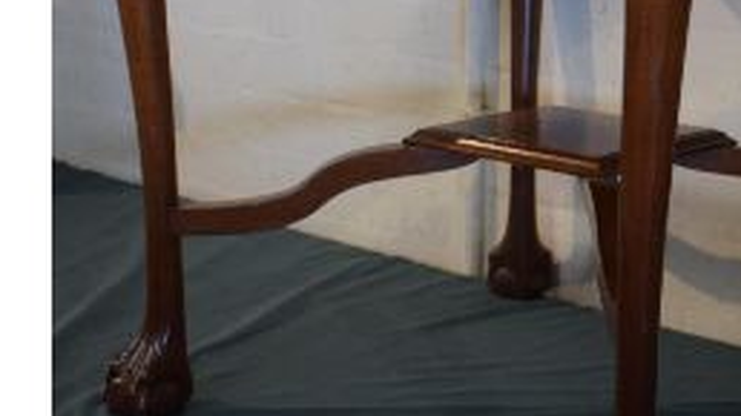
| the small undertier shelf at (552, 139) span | 0.31 m |
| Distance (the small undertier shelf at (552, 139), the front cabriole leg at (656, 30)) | 0.44 m |
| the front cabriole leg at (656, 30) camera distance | 1.82 m |
